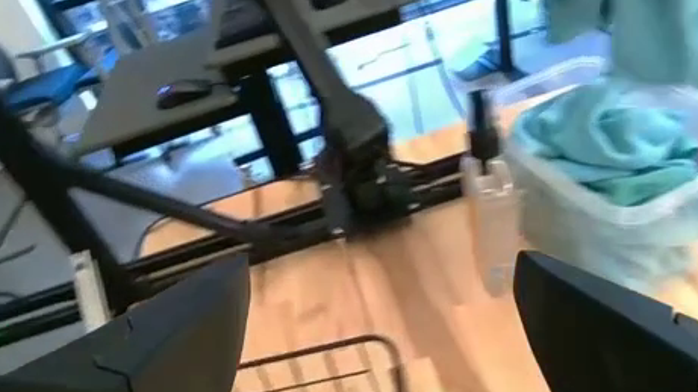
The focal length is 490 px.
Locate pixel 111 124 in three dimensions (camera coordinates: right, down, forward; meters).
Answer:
(-0.523, -0.156, 1.065)

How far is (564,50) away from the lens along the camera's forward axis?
274.4 centimetres

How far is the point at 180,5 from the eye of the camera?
3.11 m

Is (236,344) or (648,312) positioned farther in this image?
(236,344)

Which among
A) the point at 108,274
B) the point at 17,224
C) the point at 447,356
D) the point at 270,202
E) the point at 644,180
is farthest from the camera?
the point at 17,224

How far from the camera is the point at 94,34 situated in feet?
9.93

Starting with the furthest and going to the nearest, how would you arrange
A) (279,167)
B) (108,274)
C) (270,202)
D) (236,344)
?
(279,167), (270,202), (108,274), (236,344)

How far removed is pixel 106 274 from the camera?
64.0 cm

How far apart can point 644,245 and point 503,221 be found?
12.3 centimetres

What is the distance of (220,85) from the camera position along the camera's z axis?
1057 mm

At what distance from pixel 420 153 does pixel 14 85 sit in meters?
3.00

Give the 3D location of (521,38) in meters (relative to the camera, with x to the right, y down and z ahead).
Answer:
(1.047, -0.957, 2.971)

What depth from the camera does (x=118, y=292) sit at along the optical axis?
65.7 centimetres

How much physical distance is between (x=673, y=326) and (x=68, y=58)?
11.683 ft

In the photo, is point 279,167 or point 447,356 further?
point 279,167

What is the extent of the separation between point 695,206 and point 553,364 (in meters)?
0.43

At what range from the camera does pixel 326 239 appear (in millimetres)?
678

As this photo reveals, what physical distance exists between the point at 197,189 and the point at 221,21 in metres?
1.61

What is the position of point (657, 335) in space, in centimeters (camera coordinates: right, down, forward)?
(4.2, 1.9, 6.8)

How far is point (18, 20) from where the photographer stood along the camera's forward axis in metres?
2.94

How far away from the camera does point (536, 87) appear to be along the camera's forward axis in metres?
0.57

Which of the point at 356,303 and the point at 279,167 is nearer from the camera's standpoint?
the point at 356,303

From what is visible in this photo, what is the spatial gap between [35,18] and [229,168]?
1.68 metres
